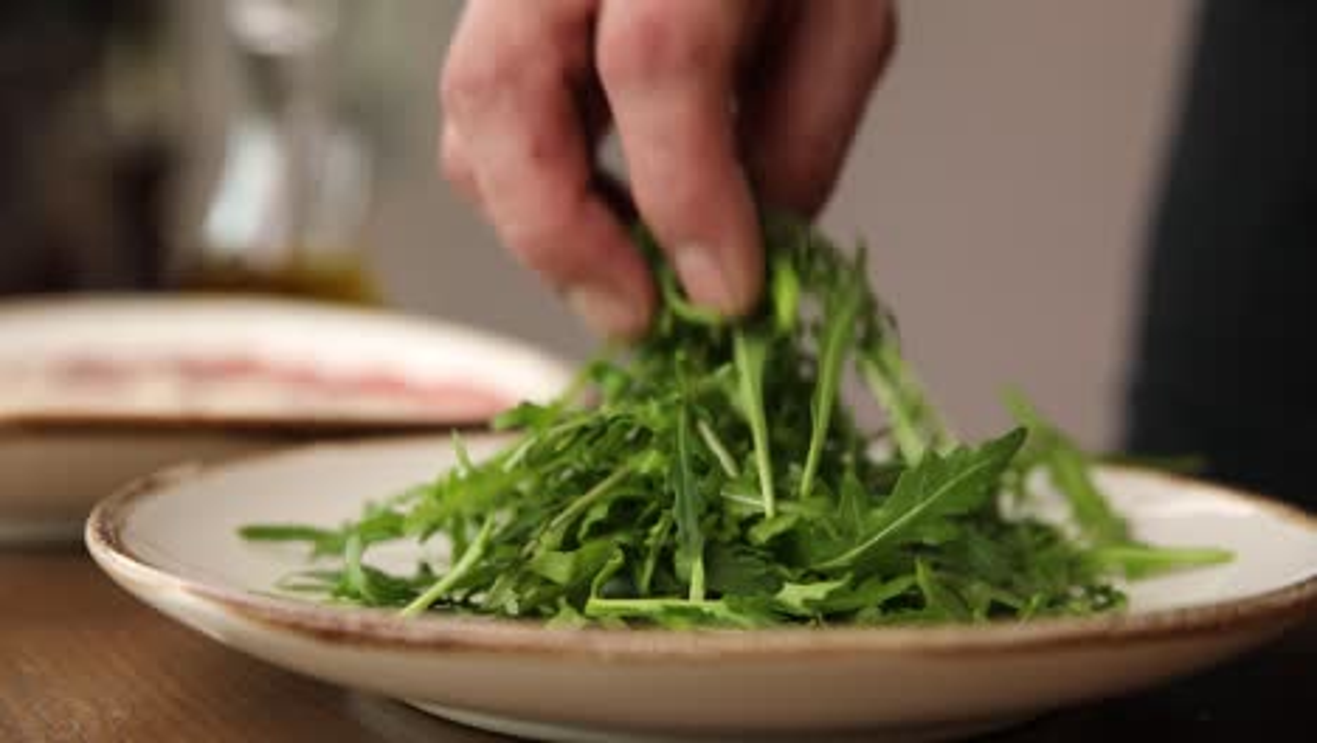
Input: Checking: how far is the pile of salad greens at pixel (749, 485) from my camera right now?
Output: About 0.607m
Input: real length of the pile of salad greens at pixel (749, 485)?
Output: About 0.210m
